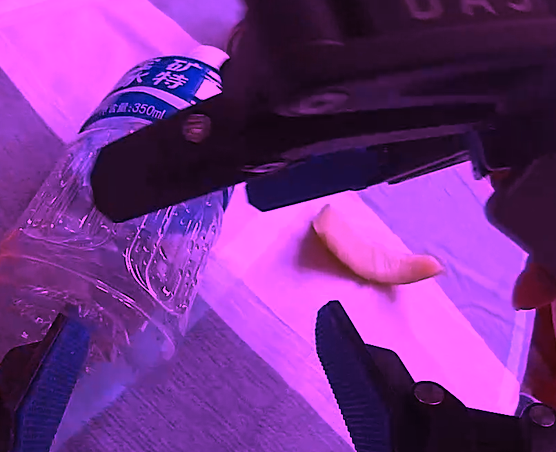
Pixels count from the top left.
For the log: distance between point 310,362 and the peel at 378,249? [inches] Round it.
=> The peel at 378,249 lies at a distance from point 310,362 of about 3 inches.
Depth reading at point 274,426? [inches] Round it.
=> The depth at point 274,426 is 7 inches.
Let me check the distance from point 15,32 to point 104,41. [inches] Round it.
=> The direct distance between point 15,32 and point 104,41 works out to 2 inches.
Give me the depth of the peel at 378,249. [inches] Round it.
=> In camera coordinates, the peel at 378,249 has a depth of 10 inches.
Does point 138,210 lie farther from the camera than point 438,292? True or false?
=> false
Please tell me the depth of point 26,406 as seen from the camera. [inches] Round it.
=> Looking through the camera, point 26,406 is about 3 inches away.
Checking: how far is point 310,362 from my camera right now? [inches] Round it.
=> Point 310,362 lies at roughly 8 inches from the camera.
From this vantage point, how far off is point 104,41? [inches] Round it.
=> As far as I can tell, point 104,41 is 9 inches from the camera.
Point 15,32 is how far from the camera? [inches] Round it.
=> The camera's distance to point 15,32 comes out to 8 inches.
